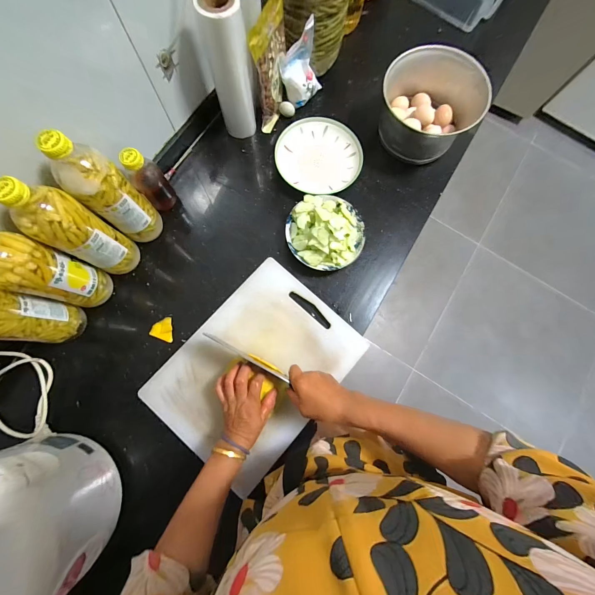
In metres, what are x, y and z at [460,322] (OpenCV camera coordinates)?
(0.862, 0.131, 1.440)

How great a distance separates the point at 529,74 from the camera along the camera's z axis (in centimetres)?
140.2

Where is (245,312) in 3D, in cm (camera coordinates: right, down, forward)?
(-10.9, 3.1, 56.5)

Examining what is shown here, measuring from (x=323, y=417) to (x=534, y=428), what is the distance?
153.9 centimetres

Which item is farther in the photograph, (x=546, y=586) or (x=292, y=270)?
(x=292, y=270)

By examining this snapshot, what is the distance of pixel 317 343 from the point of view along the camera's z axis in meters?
0.562

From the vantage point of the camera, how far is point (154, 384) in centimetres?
53.4

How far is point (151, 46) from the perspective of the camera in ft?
1.534

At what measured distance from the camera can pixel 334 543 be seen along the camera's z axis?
0.195 meters

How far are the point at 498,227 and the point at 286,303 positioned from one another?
1379 millimetres

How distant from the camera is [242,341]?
553 millimetres

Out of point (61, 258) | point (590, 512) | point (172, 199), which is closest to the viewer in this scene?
point (590, 512)

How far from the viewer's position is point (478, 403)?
55.52 inches

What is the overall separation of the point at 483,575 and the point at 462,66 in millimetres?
827

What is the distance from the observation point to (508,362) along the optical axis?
1.370 meters

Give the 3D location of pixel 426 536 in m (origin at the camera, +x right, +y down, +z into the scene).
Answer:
(0.086, 0.161, 0.183)

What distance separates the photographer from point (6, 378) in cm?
52.9

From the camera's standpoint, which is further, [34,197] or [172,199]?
[172,199]

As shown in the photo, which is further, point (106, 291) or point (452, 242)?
point (452, 242)

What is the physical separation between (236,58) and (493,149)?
172.7cm

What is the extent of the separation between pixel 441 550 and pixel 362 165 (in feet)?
2.141

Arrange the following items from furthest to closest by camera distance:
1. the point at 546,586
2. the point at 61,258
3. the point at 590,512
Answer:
1. the point at 61,258
2. the point at 590,512
3. the point at 546,586

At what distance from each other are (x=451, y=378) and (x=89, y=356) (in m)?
1.571
